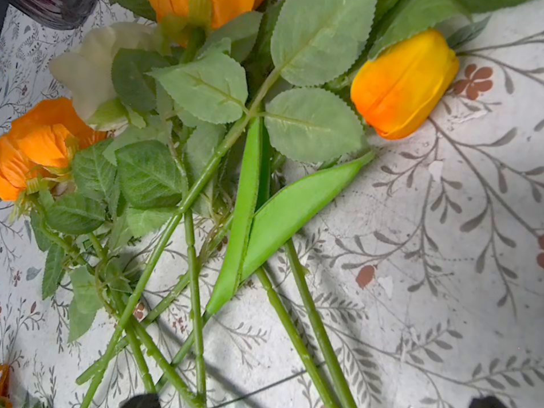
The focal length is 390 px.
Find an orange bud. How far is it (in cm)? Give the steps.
Position in the image: (399, 84)
Endpoints: (385, 51), (428, 114)
Span in the image = √((428 - 385)² + (114 - 51)²) = 76 px
True span ≈ 3.0 cm
Depth = focal length · true span / span in the image = 390 · 3.0 / 76 = 15.4 cm
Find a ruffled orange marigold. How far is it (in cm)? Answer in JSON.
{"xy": [33, 149], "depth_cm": 31.3}
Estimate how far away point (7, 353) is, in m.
0.369
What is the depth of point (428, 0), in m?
0.143
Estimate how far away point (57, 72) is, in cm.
28.1
